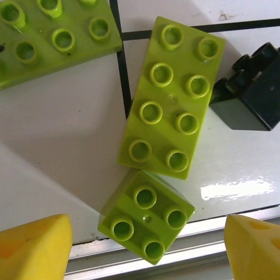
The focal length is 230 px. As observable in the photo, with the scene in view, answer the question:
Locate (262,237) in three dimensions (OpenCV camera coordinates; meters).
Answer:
(0.038, 0.030, 0.070)

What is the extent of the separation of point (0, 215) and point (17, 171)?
23 millimetres

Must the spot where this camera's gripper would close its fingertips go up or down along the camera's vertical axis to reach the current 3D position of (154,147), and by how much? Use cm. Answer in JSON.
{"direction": "up", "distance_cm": 3.1}

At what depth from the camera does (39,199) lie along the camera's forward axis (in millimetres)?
112

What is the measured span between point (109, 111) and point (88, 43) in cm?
3.2

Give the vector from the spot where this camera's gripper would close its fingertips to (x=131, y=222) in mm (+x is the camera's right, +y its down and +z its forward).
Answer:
(-7, -1, 1)

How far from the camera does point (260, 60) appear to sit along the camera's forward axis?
96 millimetres

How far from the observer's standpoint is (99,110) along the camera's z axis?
11.2cm

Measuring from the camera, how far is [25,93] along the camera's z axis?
0.355 ft

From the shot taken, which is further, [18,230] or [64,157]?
[64,157]

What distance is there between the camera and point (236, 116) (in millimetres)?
103

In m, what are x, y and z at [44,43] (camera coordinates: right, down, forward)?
(-0.041, -0.041, 0.098)

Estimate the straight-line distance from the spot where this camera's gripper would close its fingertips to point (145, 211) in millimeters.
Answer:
6

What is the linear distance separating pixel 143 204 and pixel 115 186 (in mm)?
24

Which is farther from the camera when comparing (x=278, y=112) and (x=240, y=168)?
(x=240, y=168)

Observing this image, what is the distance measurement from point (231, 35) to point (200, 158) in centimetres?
6.5

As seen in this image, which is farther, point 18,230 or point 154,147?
point 154,147

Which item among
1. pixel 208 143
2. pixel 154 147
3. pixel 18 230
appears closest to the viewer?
pixel 18 230

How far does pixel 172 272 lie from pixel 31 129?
0.103 metres

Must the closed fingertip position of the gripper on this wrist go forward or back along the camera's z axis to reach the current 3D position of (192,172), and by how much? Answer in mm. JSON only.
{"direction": "forward", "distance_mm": 26}

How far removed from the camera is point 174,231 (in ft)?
0.319

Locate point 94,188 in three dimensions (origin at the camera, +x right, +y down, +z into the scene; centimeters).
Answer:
(-2.3, 2.4, 11.4)

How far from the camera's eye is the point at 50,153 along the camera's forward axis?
111 mm

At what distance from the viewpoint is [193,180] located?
12.0 cm

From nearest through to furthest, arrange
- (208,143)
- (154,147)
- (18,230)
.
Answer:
1. (18,230)
2. (154,147)
3. (208,143)

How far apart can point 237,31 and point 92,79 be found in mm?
78

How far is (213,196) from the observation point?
12.1 centimetres
